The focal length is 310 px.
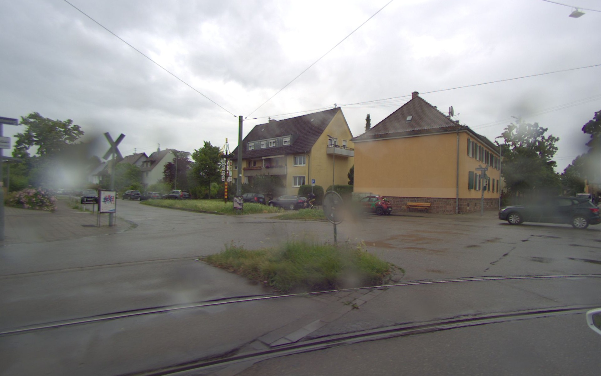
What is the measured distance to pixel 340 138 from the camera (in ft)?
149

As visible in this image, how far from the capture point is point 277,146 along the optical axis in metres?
44.7

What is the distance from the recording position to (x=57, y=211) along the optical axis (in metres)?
17.2

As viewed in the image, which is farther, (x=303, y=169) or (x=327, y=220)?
(x=303, y=169)

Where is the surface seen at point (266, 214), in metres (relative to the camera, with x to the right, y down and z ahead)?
(-2.31, 1.44, 19.42)

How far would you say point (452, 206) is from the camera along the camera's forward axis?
25.6m

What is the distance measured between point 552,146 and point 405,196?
2766cm

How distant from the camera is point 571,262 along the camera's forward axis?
6.70 metres

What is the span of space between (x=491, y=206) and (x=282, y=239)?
117ft

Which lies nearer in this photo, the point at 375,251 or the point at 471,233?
the point at 471,233

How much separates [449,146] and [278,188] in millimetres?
19973

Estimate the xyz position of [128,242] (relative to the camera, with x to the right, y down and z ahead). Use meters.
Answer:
(-4.76, 1.39, 8.43)

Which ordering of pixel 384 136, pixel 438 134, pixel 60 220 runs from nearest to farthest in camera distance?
pixel 60 220, pixel 438 134, pixel 384 136

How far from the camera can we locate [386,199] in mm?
28970

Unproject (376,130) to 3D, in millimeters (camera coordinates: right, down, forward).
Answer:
(7264, -5671, 30289)

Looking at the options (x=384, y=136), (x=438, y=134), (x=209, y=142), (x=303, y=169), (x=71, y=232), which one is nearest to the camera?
(x=71, y=232)

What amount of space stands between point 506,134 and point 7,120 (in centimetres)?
5323

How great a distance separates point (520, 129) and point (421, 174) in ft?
84.7

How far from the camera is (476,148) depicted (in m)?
29.7

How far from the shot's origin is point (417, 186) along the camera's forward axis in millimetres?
27390

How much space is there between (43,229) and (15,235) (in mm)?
1449

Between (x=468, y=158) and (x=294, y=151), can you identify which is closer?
(x=468, y=158)

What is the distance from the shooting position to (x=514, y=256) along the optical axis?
7107 millimetres
